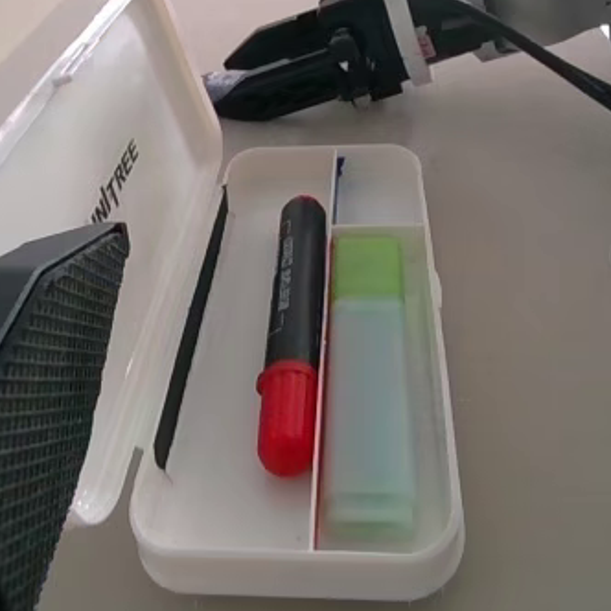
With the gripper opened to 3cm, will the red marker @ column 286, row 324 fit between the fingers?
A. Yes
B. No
A
